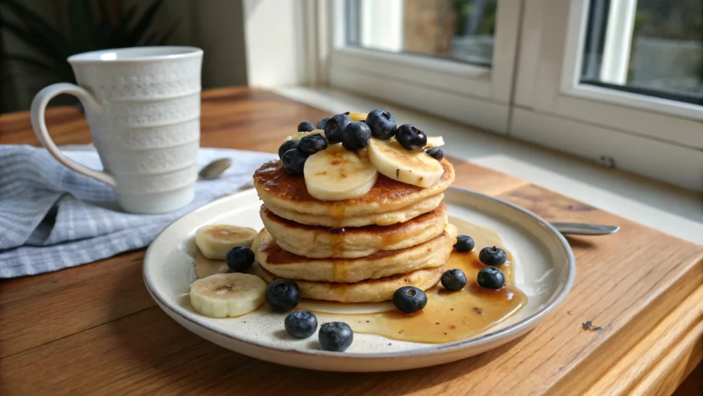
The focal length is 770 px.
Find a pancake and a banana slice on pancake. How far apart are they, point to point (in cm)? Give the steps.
Pancake: pixel (355, 265), depth ≈ 43.7 cm
Banana slice on pancake: pixel (404, 163), depth ≈ 44.2 cm
Offset in the image plane ≈ 6.4 cm
Depth offset = 44.2 - 43.7 = 0.5 cm
Straight-line distance = sqrt(offset in the image plane^2 + depth offset^2) = sqrt(6.4^2 + 0.5^2) = 6.4 cm
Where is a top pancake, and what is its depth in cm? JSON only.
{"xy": [362, 205], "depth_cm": 42.9}
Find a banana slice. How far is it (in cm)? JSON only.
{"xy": [227, 294], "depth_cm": 42.2}
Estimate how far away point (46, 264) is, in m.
0.493
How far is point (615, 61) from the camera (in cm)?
73.5
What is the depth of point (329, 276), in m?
0.440
